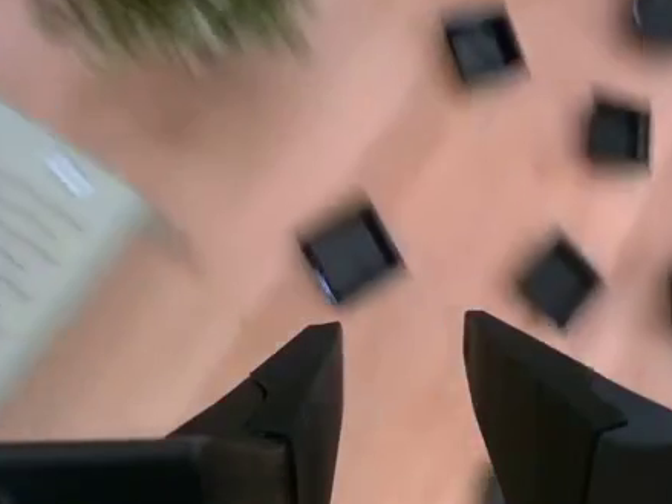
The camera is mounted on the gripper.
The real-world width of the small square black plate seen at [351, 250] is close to 6.1 centimeters.
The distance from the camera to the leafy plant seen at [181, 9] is 22.7 centimeters.
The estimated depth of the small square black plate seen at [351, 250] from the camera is 36.7 centimeters.
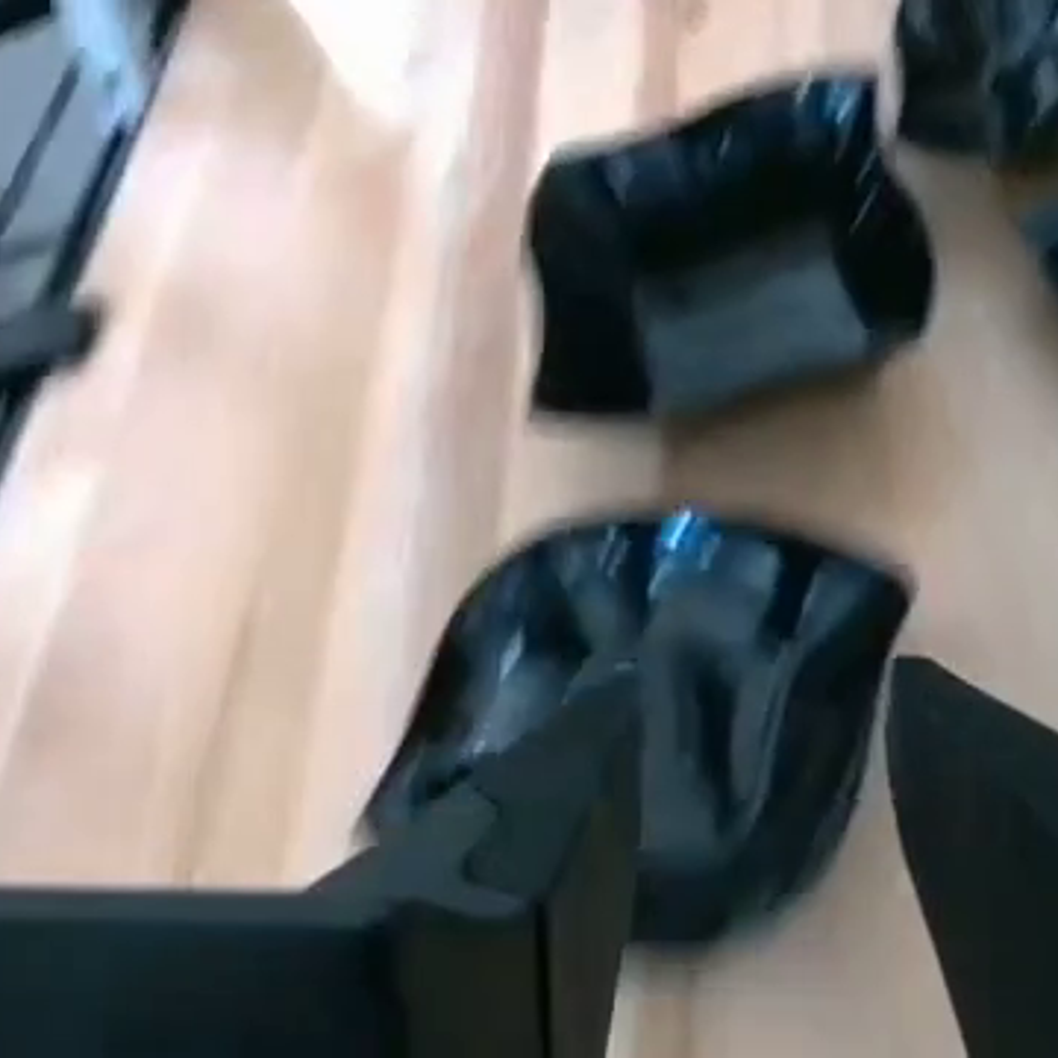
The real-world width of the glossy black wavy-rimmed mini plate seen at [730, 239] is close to 8.7 centimeters.
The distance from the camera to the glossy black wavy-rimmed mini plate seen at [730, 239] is 22.4 centimeters.
